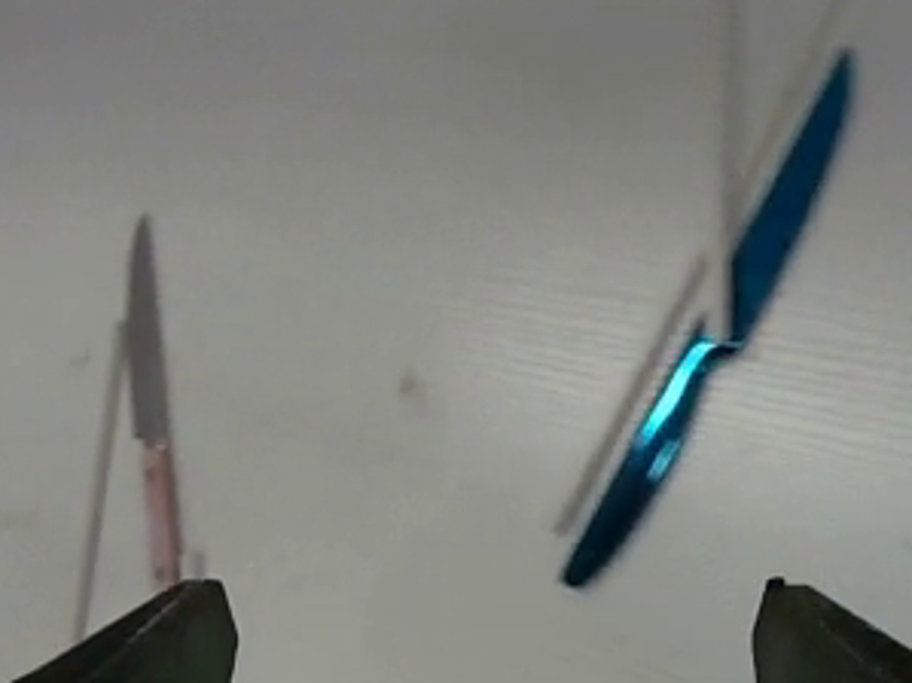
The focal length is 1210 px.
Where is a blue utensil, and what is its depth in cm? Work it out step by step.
Position in the image: (779, 224)
Edge pixels: (585, 584), (852, 87)
Size in pixels = √((852 - 585)² + (584 - 87)²) = 564 px
True size ≈ 20.1 cm
Distance from the camera = focal length × true size / size in pixels = 1210 × 20.1 / 564 = 43.1 cm
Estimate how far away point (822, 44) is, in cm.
43.4
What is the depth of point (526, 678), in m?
0.442
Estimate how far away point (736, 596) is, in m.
0.411
